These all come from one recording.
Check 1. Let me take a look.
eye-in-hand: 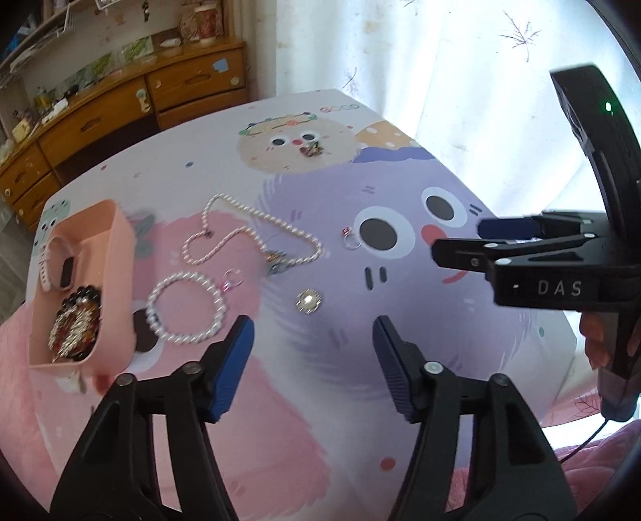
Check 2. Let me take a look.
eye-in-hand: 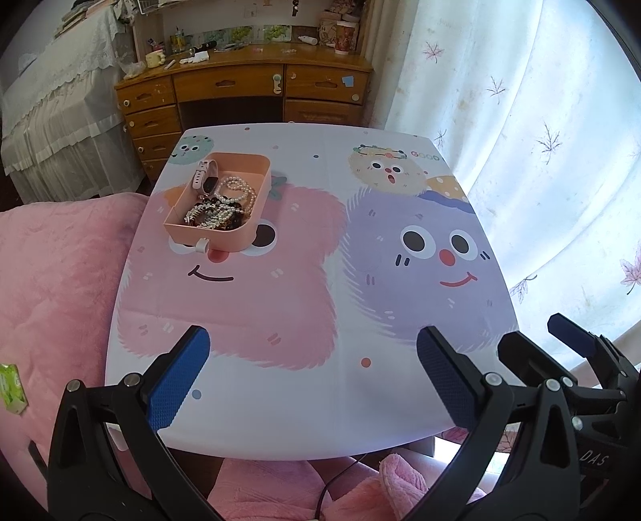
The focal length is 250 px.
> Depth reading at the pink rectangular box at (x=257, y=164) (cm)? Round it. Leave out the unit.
43
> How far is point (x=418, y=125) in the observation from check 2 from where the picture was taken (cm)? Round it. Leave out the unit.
64
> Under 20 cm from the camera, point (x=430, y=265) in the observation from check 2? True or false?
false
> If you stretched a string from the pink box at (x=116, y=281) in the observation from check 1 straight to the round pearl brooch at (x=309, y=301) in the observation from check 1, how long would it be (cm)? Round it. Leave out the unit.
18
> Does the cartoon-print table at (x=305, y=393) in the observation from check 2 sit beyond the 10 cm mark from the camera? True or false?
true
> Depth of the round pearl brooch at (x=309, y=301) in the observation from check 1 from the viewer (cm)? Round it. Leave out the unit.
21
